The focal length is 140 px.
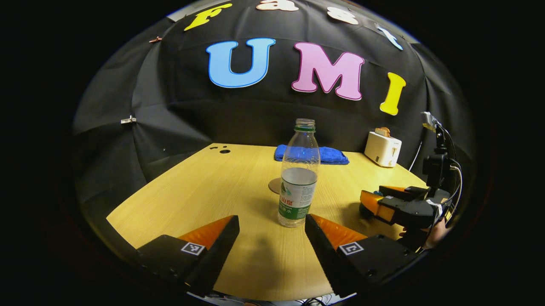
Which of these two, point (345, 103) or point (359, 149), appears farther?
point (359, 149)

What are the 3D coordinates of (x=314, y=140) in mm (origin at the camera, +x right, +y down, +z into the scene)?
(59, -24, 184)

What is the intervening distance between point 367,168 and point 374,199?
0.367 meters

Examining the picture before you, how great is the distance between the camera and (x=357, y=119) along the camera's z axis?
0.553 metres

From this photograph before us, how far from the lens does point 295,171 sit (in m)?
0.190

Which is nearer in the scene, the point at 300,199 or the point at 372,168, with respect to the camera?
the point at 300,199

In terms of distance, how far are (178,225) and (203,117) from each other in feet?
1.818

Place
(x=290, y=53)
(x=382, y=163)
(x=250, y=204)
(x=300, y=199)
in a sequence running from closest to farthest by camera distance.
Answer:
(x=300, y=199)
(x=250, y=204)
(x=290, y=53)
(x=382, y=163)

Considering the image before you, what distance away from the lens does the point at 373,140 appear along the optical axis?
21.94 inches

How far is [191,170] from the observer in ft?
1.383

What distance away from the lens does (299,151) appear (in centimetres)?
18.2

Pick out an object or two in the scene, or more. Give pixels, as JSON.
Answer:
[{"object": "upright water bottle", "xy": [299, 174]}]

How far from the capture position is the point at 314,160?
0.184 metres

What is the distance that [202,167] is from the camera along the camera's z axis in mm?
450

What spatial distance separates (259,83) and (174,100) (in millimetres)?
449

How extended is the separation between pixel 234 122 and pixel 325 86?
452 mm

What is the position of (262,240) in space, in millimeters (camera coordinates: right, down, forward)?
(-17, 176, 201)

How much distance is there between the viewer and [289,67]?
455 mm
